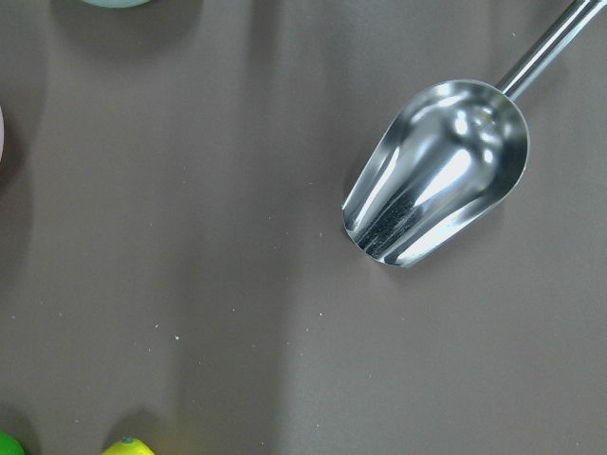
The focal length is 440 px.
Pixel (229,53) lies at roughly 0.37 meters from the camera.
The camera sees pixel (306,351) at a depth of 0.35 meters.
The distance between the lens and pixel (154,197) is 0.36 meters.
